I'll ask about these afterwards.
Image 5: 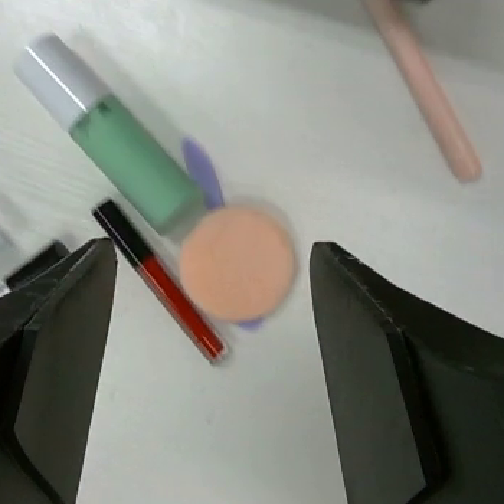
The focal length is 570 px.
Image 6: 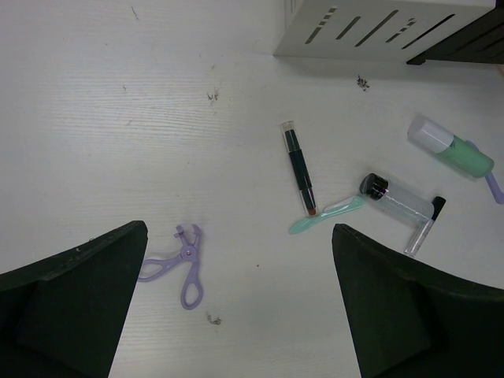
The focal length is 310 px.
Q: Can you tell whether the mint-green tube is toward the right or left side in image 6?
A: Right
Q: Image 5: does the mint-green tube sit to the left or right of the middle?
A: Left
